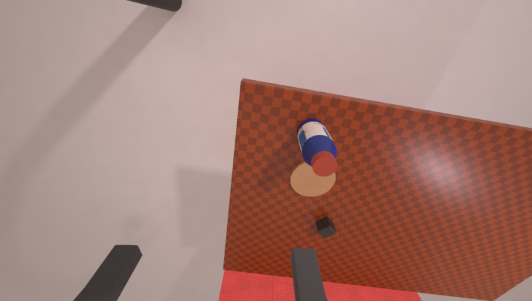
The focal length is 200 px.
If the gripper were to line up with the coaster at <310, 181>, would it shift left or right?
Right
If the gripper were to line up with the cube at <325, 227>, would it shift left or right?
Right
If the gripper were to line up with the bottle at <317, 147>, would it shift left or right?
Right
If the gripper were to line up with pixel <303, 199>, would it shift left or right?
Right
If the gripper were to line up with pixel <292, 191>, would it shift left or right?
Right
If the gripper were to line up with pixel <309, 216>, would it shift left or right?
Right
